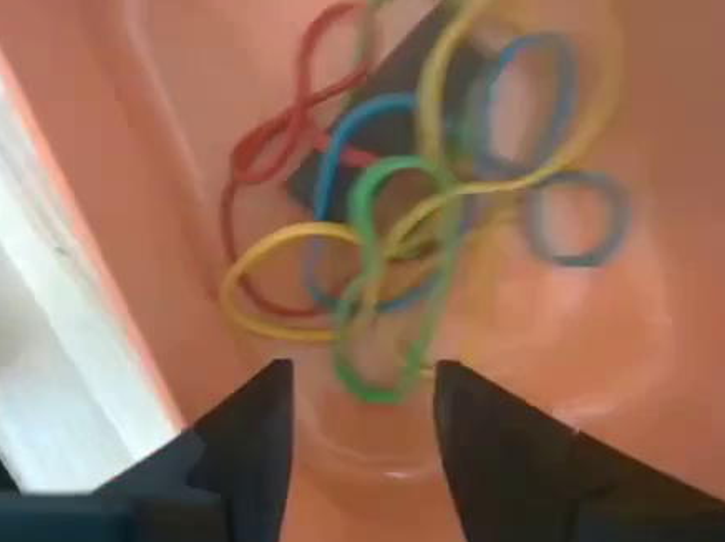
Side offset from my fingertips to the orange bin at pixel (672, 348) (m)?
right by 0.094 meters
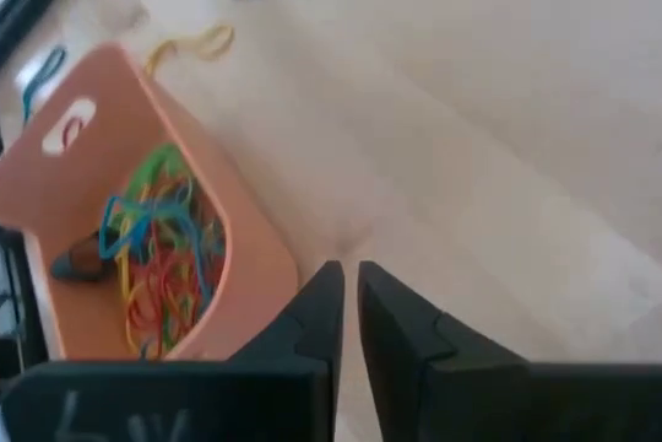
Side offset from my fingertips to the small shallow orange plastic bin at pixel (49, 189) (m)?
left by 0.196 meters
